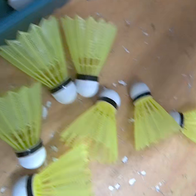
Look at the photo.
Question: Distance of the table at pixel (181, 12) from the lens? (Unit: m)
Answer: 0.315

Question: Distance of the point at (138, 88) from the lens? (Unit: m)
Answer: 0.244

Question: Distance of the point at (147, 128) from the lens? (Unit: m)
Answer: 0.237

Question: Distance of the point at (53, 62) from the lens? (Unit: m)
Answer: 0.205

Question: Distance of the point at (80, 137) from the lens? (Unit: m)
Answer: 0.229

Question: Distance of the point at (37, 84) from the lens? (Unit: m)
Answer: 0.196

